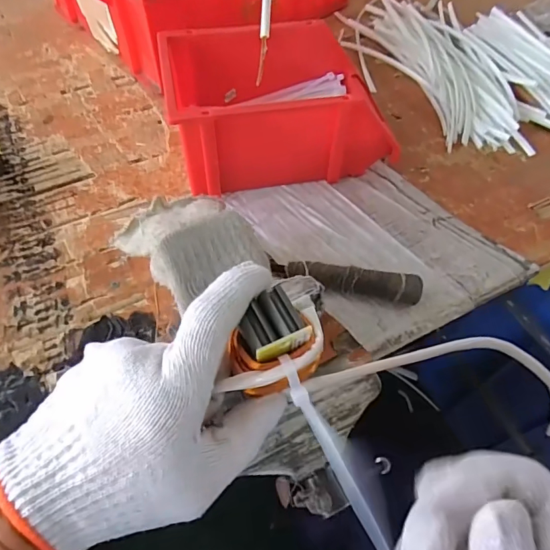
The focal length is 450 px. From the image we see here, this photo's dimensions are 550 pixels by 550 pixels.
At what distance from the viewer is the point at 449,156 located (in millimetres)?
578

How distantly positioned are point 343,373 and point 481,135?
18.15 inches

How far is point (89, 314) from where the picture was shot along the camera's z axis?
16.95 inches

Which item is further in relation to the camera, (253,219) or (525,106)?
(525,106)

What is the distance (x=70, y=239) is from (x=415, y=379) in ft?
3.391

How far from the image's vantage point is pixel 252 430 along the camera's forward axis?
0.232 meters

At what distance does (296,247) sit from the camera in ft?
1.578

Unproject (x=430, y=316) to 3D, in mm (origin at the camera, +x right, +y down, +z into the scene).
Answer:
(154, 41, 446)

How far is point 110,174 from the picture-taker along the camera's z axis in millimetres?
537

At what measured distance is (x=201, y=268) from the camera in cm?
33.0

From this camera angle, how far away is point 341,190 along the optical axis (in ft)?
1.760

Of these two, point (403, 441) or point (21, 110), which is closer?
point (21, 110)

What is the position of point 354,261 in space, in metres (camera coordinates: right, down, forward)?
(0.085, -0.015, 0.479)

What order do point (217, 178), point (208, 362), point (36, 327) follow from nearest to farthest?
1. point (208, 362)
2. point (36, 327)
3. point (217, 178)

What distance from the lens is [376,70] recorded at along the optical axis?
0.674 m

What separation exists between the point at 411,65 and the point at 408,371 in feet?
2.720

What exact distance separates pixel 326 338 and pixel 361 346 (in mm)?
33

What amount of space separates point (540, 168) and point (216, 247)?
47.1 centimetres

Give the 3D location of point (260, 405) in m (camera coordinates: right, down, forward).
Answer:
(-0.008, 0.069, 0.239)

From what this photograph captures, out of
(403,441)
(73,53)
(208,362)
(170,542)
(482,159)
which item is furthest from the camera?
(403,441)

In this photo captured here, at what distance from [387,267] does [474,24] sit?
19.91 inches

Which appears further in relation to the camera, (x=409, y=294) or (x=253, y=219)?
(x=253, y=219)

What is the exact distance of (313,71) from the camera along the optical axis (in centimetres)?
56.8
